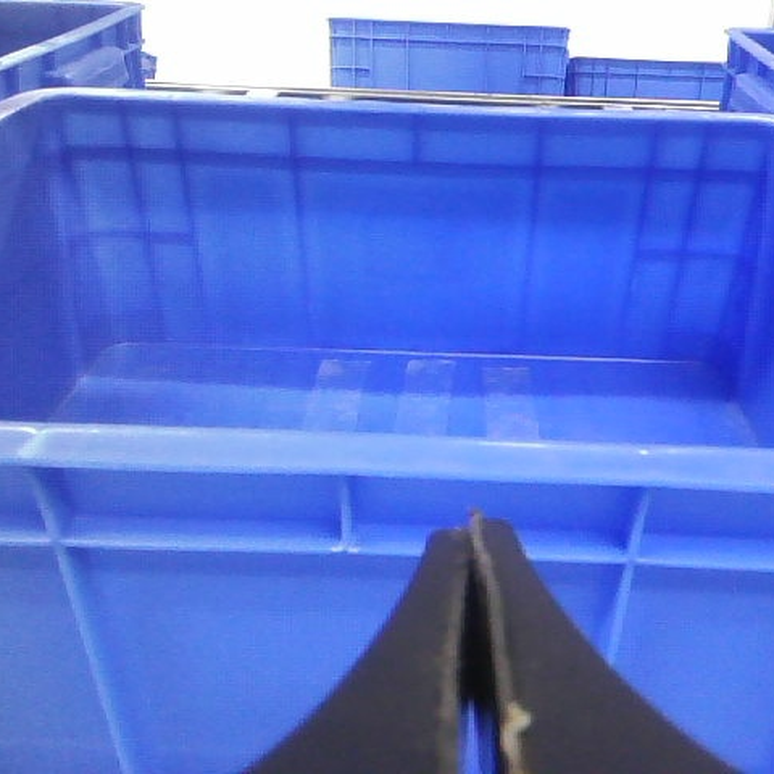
What is the distance that the fingertips are from the empty box at (431,457)? Tell me briefly. About 5.1cm.
